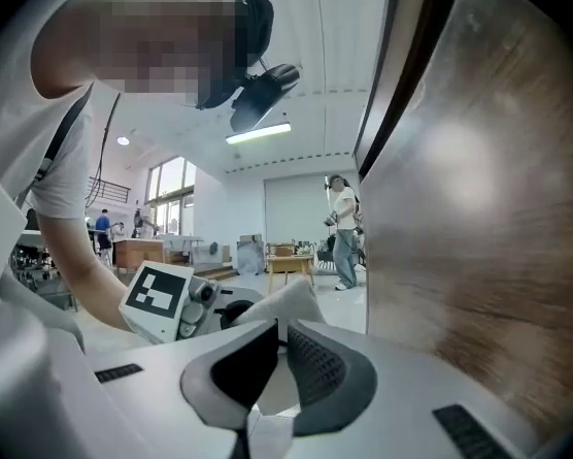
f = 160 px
Operator: checking depth order, point (289, 132) or point (218, 179) nearer the camera?
Robot: point (289, 132)
Operator: Is point (172, 176) further away from the camera than point (177, 139)?
Robot: yes
Operator: Give the depth of point (201, 259) relative to the camera. Give it in meters.
Robot: about 4.47 m
Operator: Depth to point (293, 221), please. Give it in meters.
Robot: about 4.64 m
Operator: Distance of point (216, 184) from the lens (meters)?
Robot: about 4.92 m
Operator: Report the point-to-point distance between point (289, 132) and point (177, 139). Give it in meters.
Robot: about 2.55 m
Operator: dist point (293, 221) to point (218, 179) (meters)?
Robot: about 2.73 m
